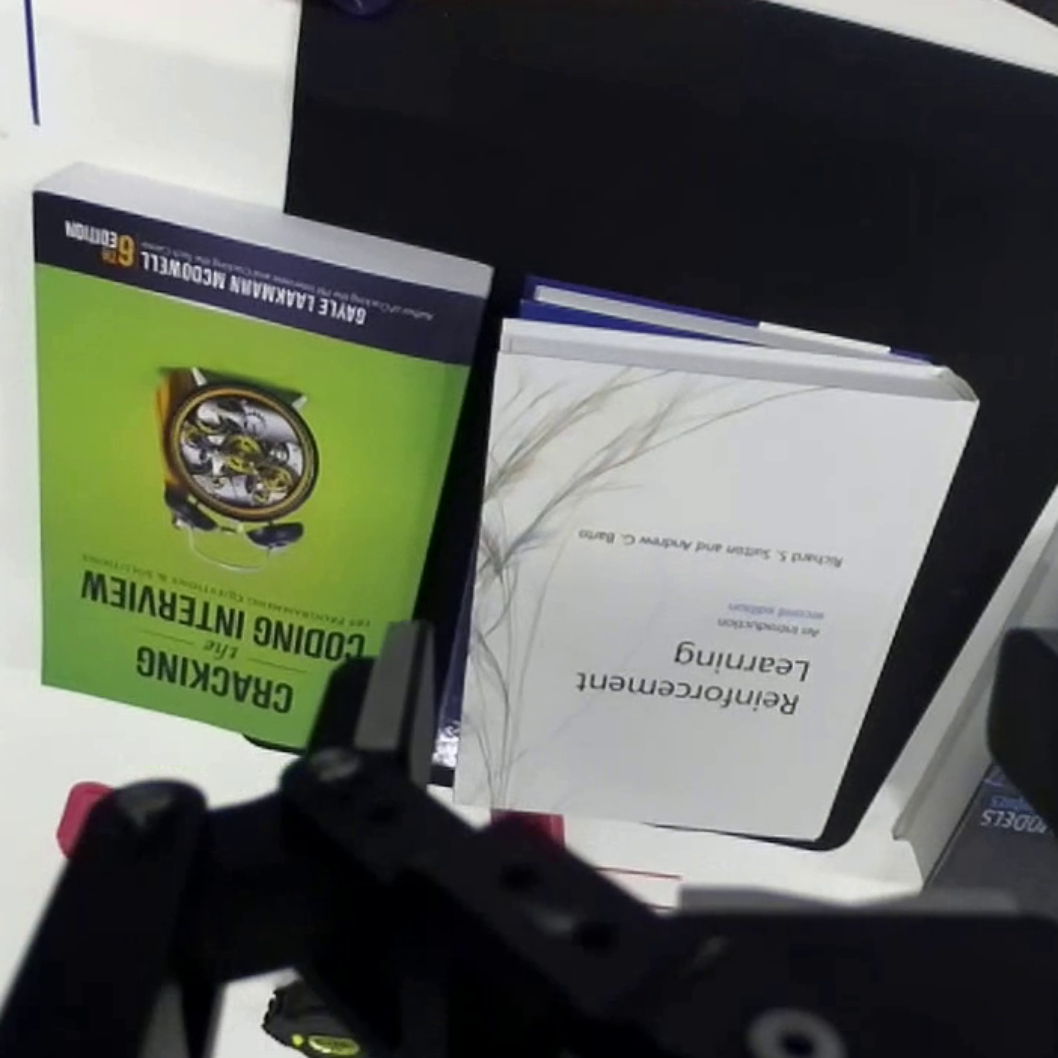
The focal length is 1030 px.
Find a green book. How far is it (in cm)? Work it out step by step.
Pixel: (252, 335)
Endpoints: (40, 420), (434, 515)
Span in pixels = sqrt((434 - 40)**2 + (515 - 420)**2) = 405 px
Actual span ~ 17.4 cm
Distance from the camera = focal length * actual span / span in pixels = 1030 * 17.4 / 405 = 44.3 cm
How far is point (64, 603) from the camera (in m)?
0.497
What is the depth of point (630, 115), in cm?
40.8
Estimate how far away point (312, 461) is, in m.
0.444
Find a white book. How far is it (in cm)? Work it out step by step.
Pixel: (721, 473)
Endpoints: (478, 561), (903, 605)
Span in pixels = sqrt((903 - 478)**2 + (605 - 561)**2) = 427 px
Actual span ~ 18.0 cm
Distance from the camera = focal length * actual span / span in pixels = 1030 * 18.0 / 427 = 43.4 cm
